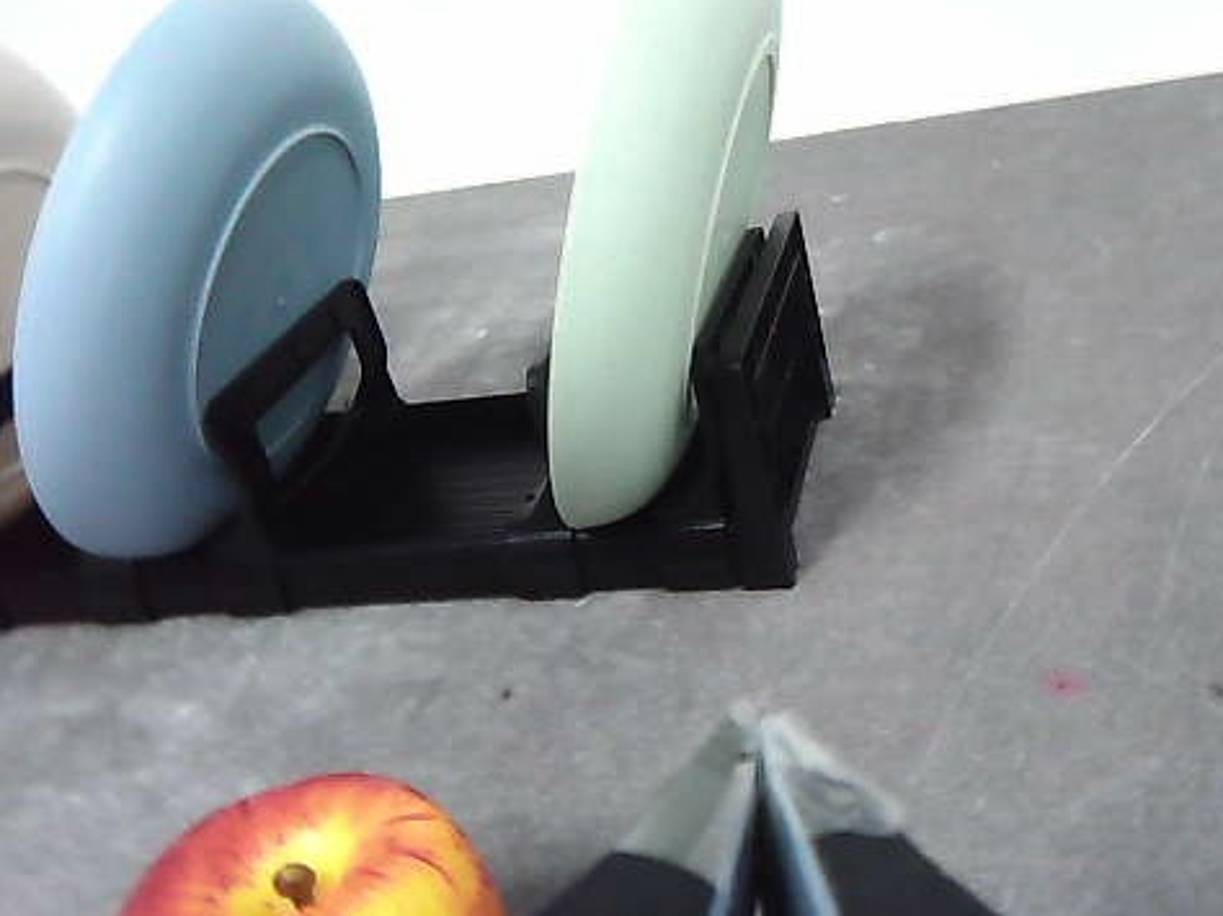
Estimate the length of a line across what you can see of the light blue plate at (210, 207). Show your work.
Physical size ~ 18.1 cm
Edge pixels: (42, 510), (326, 24)
Apparent size = sqrt((326 - 42)**2 + (510 - 24)**2) = 563 px
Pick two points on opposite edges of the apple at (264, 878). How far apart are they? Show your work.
Physical size ~ 6.3 cm
Edge pixels: (136, 889), (481, 862)
Apparent size = sqrt((481 - 136)**2 + (889 - 862)**2) = 346 px
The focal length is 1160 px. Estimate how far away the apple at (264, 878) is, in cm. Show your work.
Depth = focal length * physical size / apparent size = 1160 * 6.3 / 346 = 21.1 cm
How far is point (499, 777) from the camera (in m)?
0.318
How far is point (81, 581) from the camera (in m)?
0.418
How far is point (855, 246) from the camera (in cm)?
59.1
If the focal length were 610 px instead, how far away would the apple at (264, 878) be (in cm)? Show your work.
Depth = focal length * physical size / apparent size = 610 * 6.3 / 346 = 11.1 cm
